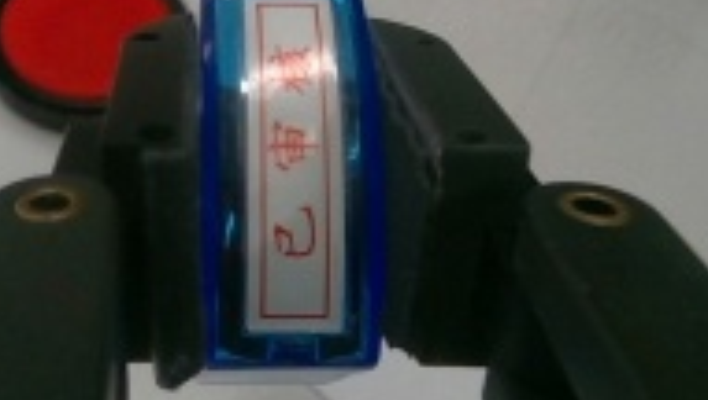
From this vantage point, how far off is the surface at [313, 216] in mm? Roughly is fine. Reply in plain English.
Answer: The surface at [313, 216] is at a depth of 89 millimetres.
Check whether the camera can see a blue stamp.
Answer: yes
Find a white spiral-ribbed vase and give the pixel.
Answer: I don't see a white spiral-ribbed vase.
